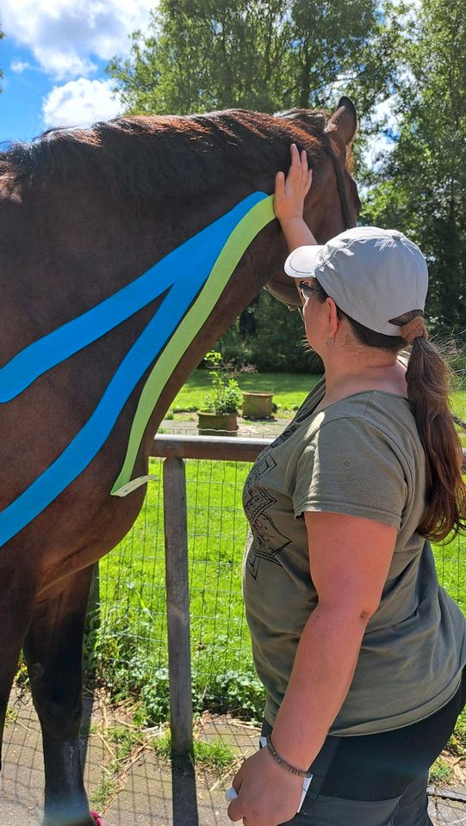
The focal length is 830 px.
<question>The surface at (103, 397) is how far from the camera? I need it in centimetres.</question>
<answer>Approx. 157.8 cm.</answer>
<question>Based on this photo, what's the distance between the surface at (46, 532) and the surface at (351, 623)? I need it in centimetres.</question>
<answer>Approx. 61.9 cm.</answer>
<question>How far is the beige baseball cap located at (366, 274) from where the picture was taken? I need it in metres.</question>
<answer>Approx. 1.341 m.</answer>
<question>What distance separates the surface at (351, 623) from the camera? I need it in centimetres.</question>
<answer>Approx. 121.9 cm.</answer>
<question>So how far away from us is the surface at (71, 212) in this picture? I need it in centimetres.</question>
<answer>Approx. 161.6 cm.</answer>
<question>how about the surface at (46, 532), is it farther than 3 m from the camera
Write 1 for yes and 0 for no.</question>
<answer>0</answer>
